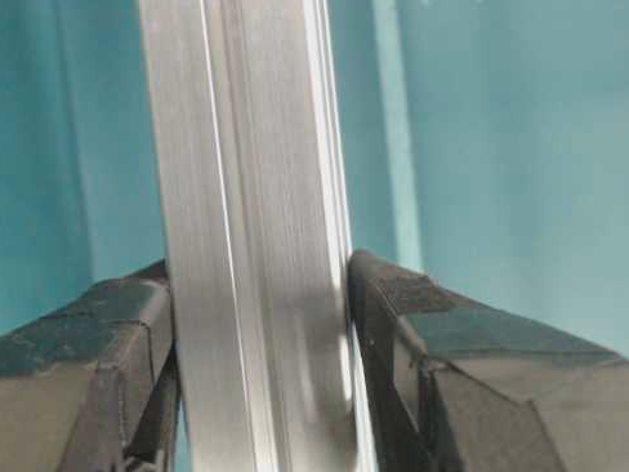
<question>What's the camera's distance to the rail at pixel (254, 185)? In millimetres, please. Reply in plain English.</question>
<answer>The depth is 143 millimetres.</answer>
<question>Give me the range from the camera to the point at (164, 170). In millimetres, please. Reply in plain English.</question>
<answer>About 143 millimetres from the camera.</answer>
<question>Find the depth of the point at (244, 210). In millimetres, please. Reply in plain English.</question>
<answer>Roughly 143 millimetres from the viewpoint.</answer>
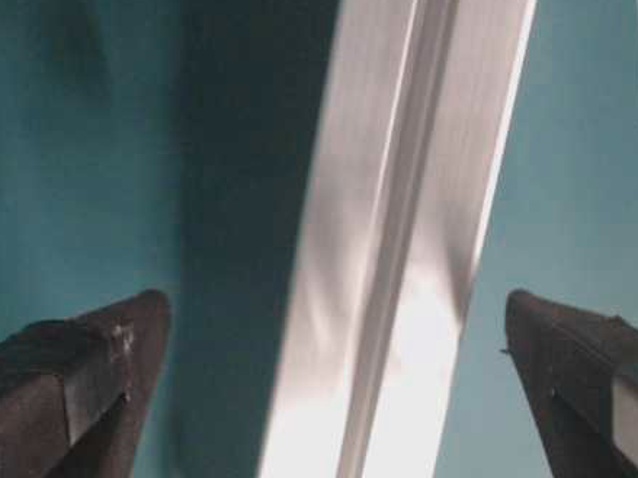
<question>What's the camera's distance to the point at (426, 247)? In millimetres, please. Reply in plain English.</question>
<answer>The depth is 159 millimetres.</answer>
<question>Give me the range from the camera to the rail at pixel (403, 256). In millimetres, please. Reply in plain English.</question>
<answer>About 159 millimetres from the camera.</answer>
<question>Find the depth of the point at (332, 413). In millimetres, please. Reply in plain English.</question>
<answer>Roughly 168 millimetres from the viewpoint.</answer>
